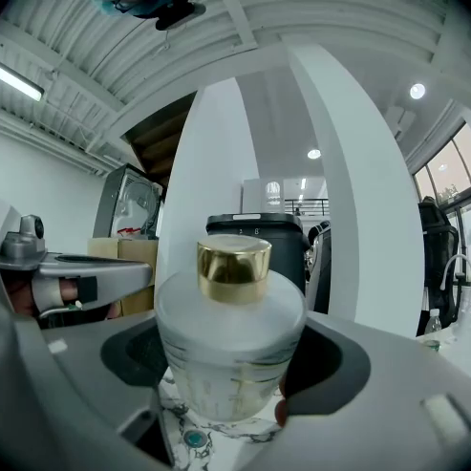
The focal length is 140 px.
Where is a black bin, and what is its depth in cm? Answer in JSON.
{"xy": [282, 229], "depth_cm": 66.0}
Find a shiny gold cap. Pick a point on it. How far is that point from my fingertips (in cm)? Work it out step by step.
Where the fingertips would meet: at (222, 309), depth ~ 10.7 cm
Shiny gold cap: at (233, 262), depth ~ 6.6 cm
Forward = object depth - fingertip depth = 6.6 - 10.7 = -4.1 cm
Right of the fingertips ~ 0.8 cm
Down from the fingertips ~ -4.3 cm
Straight-line distance = sqrt(forward**2 + right**2 + down**2) = sqrt((-4.1)**2 + 0.8**2 + (-4.3)**2) = 6.0 cm
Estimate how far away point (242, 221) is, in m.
0.672
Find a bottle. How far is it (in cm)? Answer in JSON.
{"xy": [230, 321], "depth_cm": 6.4}
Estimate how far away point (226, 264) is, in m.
0.066
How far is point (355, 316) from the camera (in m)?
0.250
